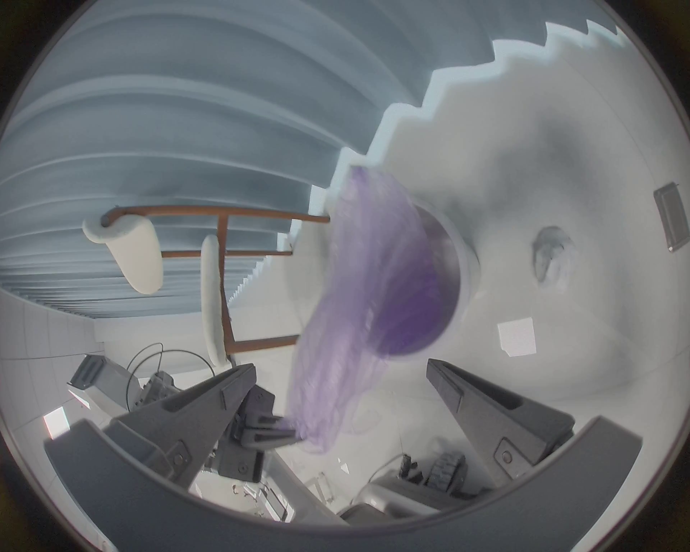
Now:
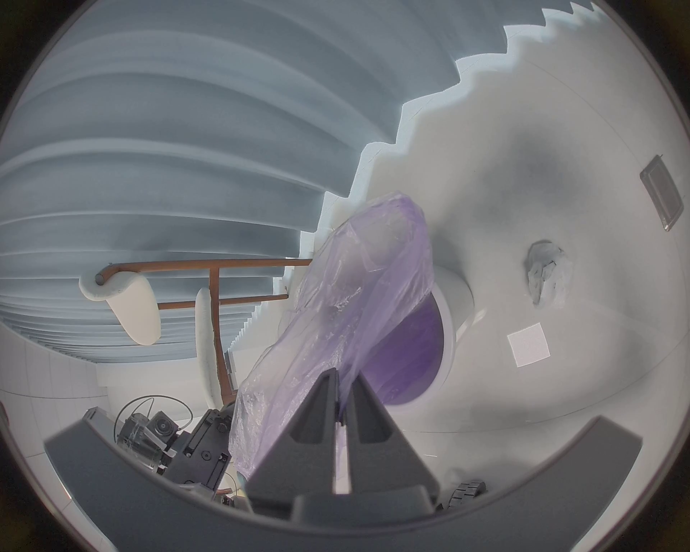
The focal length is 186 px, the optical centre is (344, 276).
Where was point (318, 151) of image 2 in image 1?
[342, 104]
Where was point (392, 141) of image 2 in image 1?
[419, 105]
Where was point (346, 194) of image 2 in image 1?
[364, 152]
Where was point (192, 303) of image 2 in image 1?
[197, 252]
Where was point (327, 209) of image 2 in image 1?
[342, 166]
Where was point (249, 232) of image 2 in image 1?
[259, 182]
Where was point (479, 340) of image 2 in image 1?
[478, 312]
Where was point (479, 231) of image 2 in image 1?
[494, 207]
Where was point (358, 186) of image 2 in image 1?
[377, 146]
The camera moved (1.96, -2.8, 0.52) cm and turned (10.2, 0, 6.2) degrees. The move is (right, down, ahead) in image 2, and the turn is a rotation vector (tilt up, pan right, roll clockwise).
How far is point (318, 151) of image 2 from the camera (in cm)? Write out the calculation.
In image 1: (342, 104)
Lens distortion: too large to triangulate
Estimated depth ≈ 43.7 cm
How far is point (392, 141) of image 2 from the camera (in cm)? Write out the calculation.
In image 1: (419, 105)
Lens distortion: too large to triangulate
Estimated depth ≈ 42.7 cm
